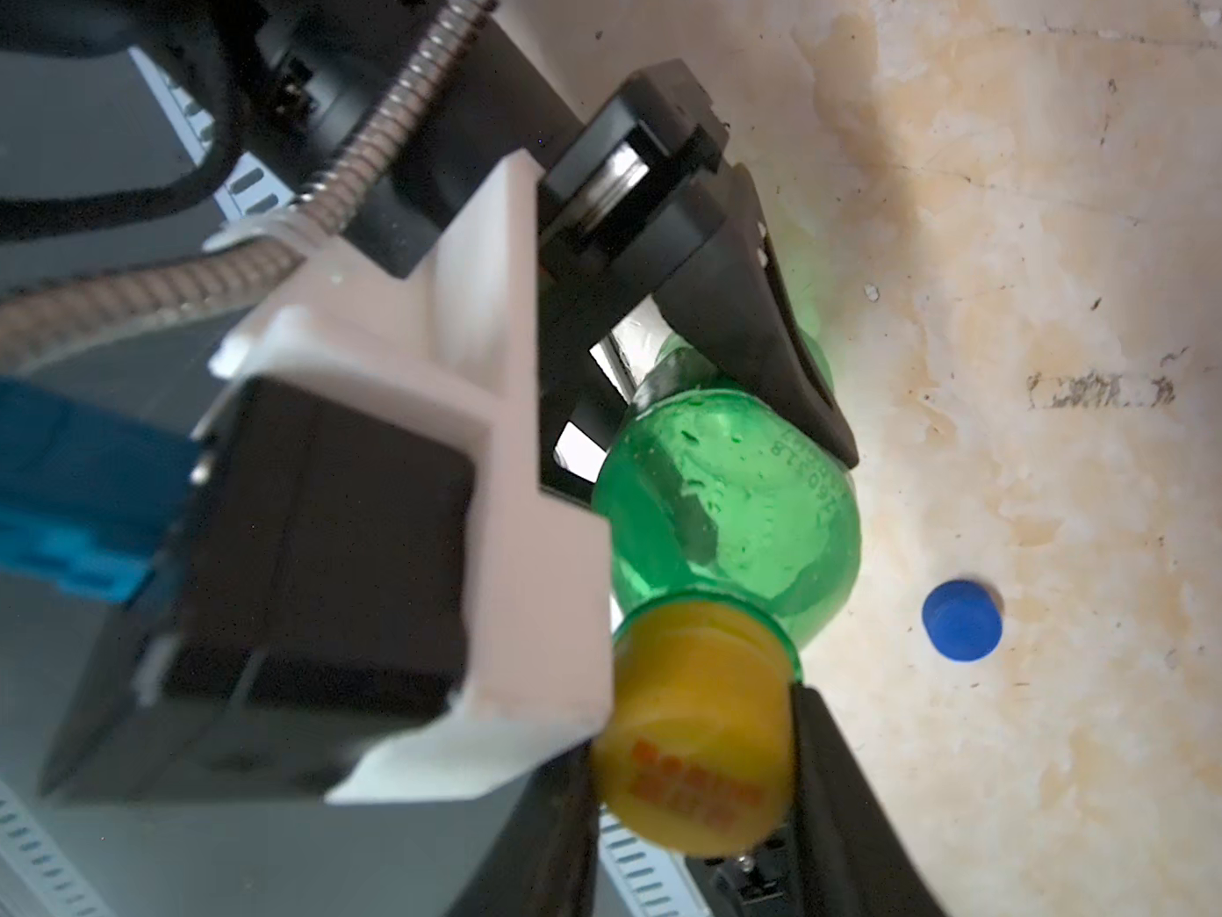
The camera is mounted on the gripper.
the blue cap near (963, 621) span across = 35 millimetres
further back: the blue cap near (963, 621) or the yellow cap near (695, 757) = the blue cap
